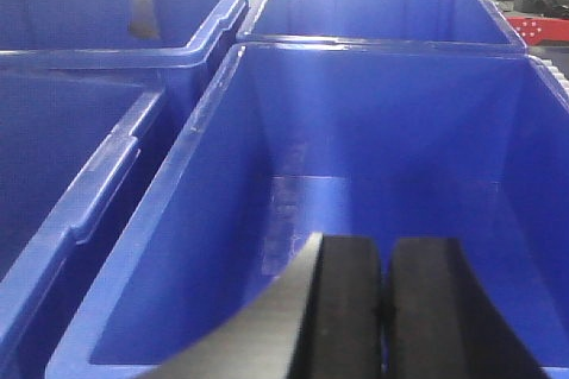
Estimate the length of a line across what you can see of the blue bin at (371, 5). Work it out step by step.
True size ≈ 34.4 cm
Endpoints: (254, 1), (498, 10)
Size in pixels = √((498 - 254)² + (10 - 1)²) = 244 px
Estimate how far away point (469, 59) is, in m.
0.664
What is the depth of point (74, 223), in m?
0.353
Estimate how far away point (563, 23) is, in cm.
263.6
